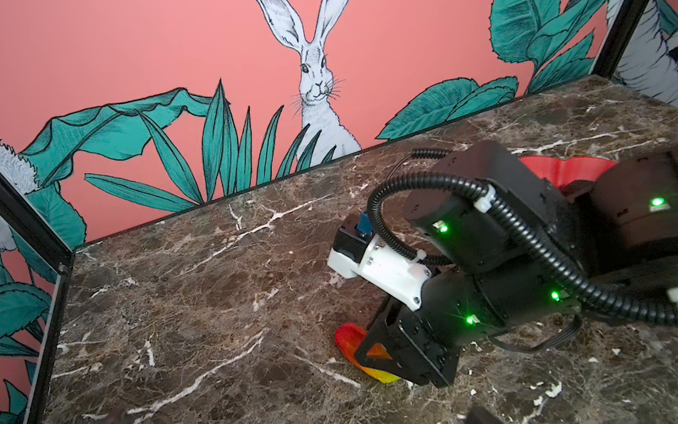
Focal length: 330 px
Prompt: Which one is more distant from the lens: pixel column 186, row 198 or pixel column 409, row 355?
Response: pixel column 186, row 198

Prompt: Which one is closer to the lens, pixel column 277, row 207 or pixel column 367, row 383, in this image?
Response: pixel column 367, row 383

Prompt: camera-to-pixel column 590, row 141 minus camera-to-pixel column 276, row 37? Give it in millimetres. Roughly is fine.
Response: 108mm

Prompt: What's the range from the camera to pixel column 49, row 399? Give it in millimetres. Roughly is fine.
Response: 360mm

Prompt: Compute the norm of the vector from pixel column 367, row 383 to pixel column 409, row 355. Give it in millimetres. Roughly is fine.
Response: 110mm

